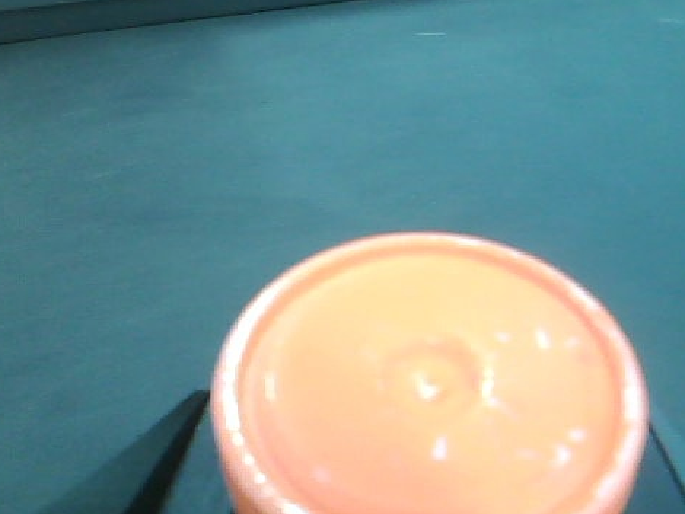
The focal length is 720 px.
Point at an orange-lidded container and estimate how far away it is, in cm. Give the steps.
Pixel: (432, 404)
Edges: (214, 422), (646, 422)
Apparent size = 646 − 214 = 432 px
True size ≈ 4.8 cm
Depth = focal length × true size / apparent size = 720 × 4.8 / 432 = 8.0 cm
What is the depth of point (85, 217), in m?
0.605
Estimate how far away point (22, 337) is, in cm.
51.0
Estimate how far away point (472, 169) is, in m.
0.662
